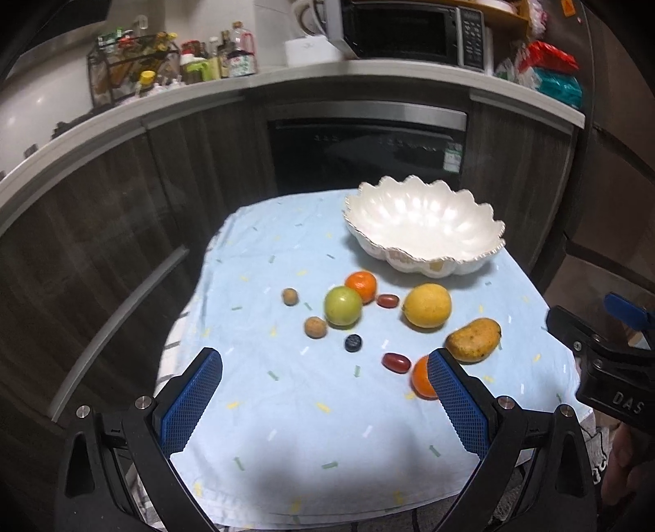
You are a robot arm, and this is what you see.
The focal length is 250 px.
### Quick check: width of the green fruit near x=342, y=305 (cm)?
4.6

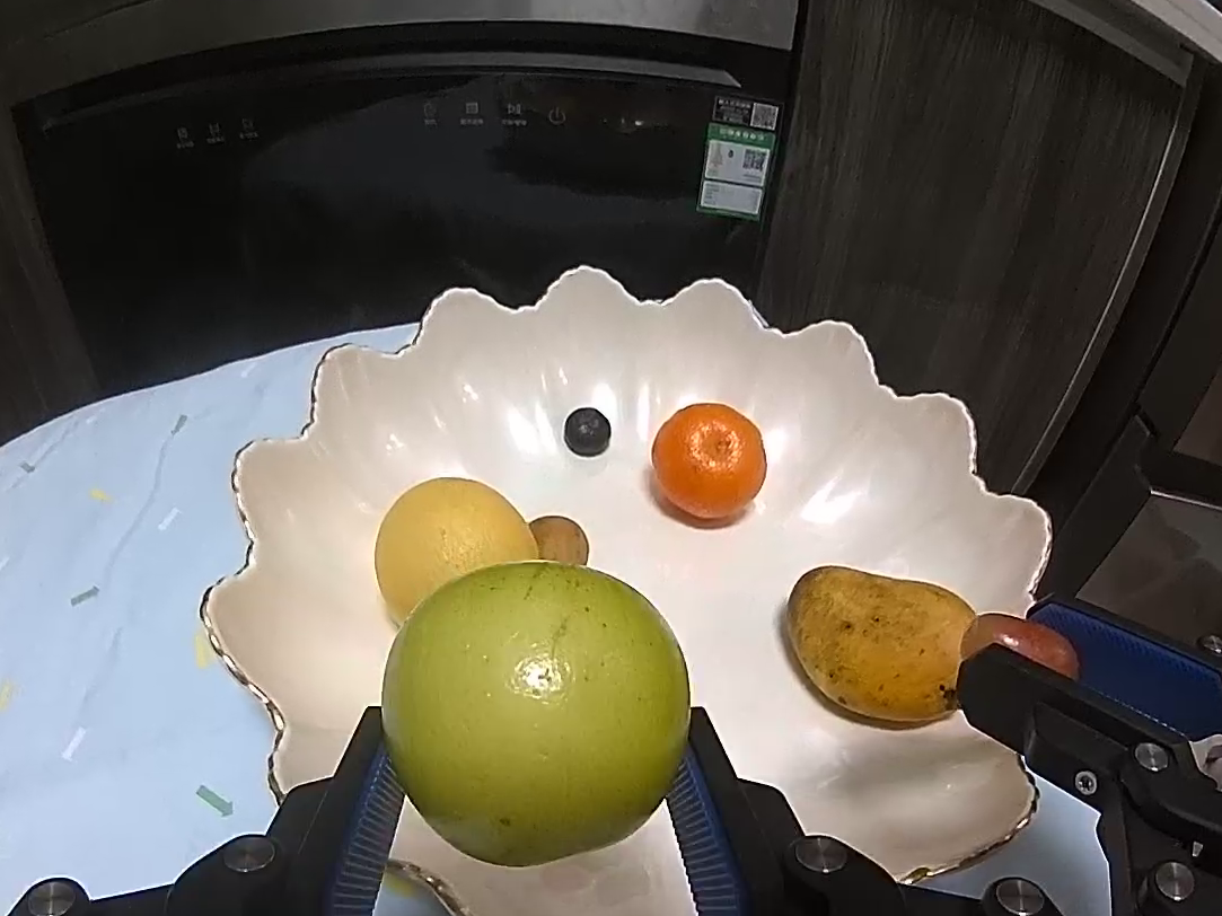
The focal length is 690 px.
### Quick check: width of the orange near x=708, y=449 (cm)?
4.6

